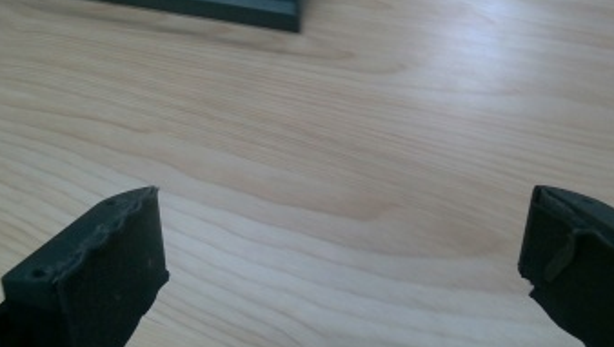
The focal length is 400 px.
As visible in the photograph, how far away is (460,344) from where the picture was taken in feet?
0.49

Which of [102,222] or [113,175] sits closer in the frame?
[102,222]

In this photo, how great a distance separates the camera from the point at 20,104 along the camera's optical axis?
23.1 cm

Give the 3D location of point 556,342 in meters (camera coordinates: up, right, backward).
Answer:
(-0.065, 0.095, -0.149)

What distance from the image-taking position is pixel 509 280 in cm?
16.3

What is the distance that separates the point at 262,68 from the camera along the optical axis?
242mm

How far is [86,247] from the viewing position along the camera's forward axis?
64 mm

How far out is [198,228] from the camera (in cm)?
18.1

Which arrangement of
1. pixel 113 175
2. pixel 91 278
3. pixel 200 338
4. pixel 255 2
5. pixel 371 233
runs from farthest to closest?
pixel 255 2 > pixel 113 175 > pixel 371 233 > pixel 200 338 > pixel 91 278

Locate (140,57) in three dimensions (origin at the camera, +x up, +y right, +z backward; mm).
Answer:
(74, -106, -252)

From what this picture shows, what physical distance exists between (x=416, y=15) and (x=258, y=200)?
0.569 feet

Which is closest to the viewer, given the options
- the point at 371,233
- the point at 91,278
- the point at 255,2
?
the point at 91,278

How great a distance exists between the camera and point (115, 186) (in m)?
0.20

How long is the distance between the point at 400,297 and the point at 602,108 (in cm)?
16.0

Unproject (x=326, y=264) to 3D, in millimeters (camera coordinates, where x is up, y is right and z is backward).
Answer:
(-39, 8, -170)

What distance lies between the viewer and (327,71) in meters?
0.24

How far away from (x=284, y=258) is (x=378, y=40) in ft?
0.52

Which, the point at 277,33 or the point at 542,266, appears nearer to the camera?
the point at 542,266

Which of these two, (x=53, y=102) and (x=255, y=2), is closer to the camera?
(x=53, y=102)

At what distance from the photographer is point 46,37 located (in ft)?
0.88

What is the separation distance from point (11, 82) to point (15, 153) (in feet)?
0.20

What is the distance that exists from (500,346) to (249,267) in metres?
0.10

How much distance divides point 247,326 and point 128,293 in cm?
9.1
